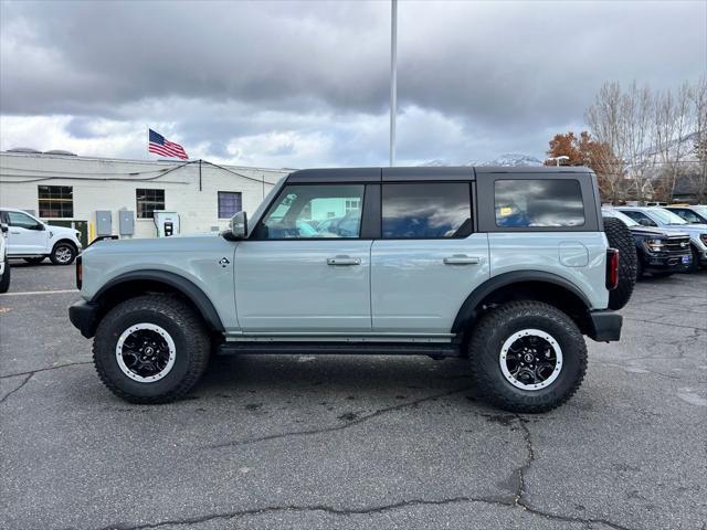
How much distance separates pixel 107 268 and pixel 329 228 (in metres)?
1.83

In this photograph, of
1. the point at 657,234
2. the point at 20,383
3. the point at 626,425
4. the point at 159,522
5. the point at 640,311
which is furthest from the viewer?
the point at 657,234

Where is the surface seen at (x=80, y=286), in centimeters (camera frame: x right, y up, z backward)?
(-227, -18, -436)

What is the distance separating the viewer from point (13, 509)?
2.73 m

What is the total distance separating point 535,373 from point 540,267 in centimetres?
82

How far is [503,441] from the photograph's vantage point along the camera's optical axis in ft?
11.8

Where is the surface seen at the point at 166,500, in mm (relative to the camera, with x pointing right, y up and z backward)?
(-1012, -1275, -2832)

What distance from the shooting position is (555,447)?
348 centimetres

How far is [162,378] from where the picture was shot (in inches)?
165

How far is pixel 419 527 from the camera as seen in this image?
2.60 m

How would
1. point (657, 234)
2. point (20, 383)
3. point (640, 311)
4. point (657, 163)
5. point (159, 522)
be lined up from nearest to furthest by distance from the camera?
point (159, 522) < point (20, 383) < point (640, 311) < point (657, 234) < point (657, 163)

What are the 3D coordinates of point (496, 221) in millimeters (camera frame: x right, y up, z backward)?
(1129, 345, -4137)

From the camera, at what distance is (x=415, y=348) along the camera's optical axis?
13.7 feet

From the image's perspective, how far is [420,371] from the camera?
5.21 m

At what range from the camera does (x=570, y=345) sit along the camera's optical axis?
155 inches

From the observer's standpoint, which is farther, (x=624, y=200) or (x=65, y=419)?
(x=624, y=200)

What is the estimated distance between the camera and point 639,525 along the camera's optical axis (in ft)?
8.57

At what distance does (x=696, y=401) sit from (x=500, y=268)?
81.9 inches

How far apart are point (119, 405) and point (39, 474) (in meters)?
1.13

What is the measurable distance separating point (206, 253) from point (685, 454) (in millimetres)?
3669

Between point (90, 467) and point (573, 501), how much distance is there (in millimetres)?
2820

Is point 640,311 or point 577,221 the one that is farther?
point 640,311

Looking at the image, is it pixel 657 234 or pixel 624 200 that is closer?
pixel 657 234
